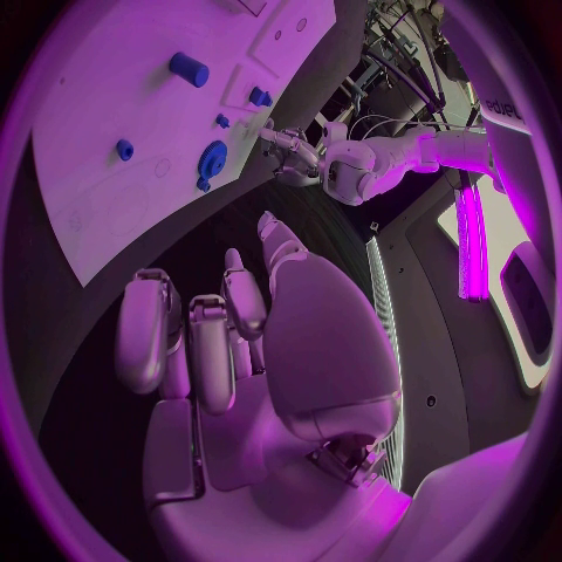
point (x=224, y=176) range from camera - 32.9cm
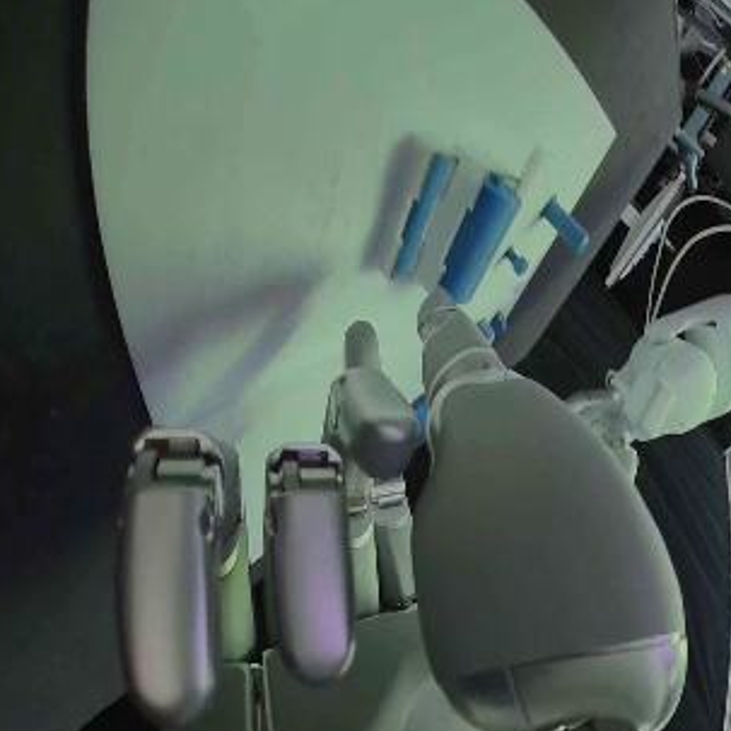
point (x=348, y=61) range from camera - 8.7cm
